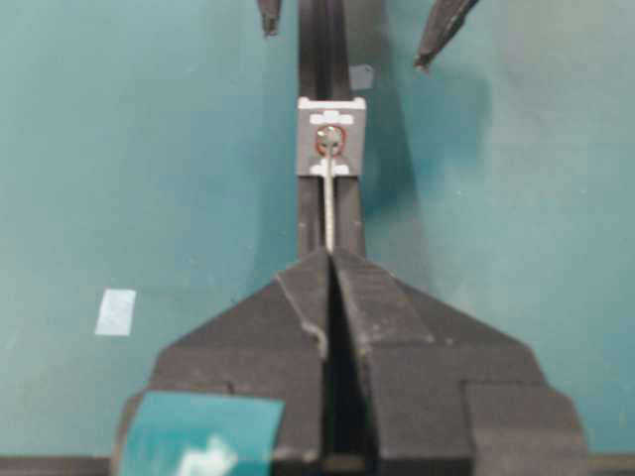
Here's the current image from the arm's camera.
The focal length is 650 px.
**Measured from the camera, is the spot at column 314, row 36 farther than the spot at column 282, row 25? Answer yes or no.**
No

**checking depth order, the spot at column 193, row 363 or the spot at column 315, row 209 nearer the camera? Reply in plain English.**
The nearer one is the spot at column 193, row 363.

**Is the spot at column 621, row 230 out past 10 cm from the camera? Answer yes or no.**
Yes

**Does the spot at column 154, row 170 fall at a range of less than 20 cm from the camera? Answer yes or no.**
No

